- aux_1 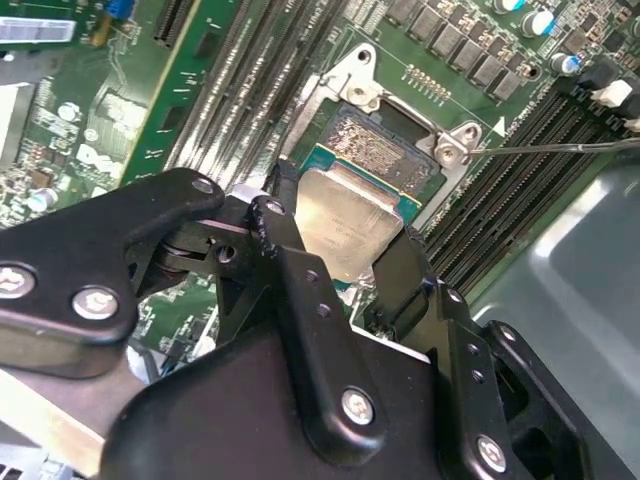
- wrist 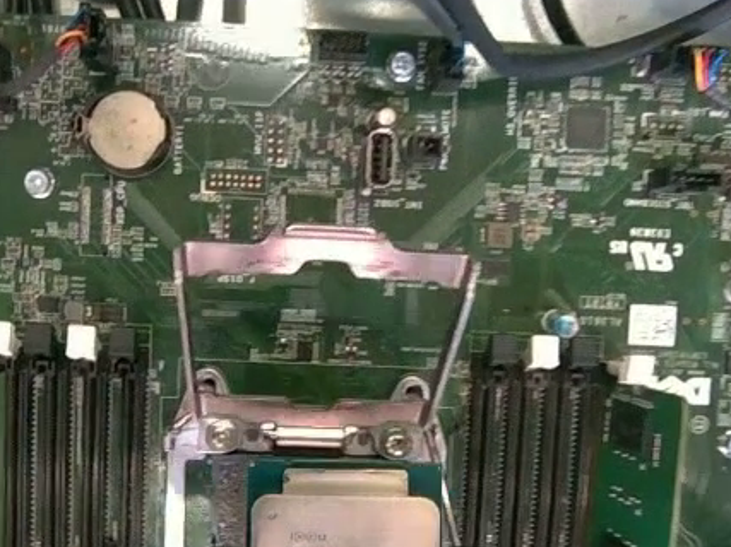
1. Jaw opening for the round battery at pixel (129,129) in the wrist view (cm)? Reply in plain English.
The true width of the round battery at pixel (129,129) in the wrist view is 2 centimeters.
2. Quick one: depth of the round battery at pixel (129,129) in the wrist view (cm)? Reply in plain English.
The z-distance from the camera to the round battery at pixel (129,129) in the wrist view is 17 centimeters.
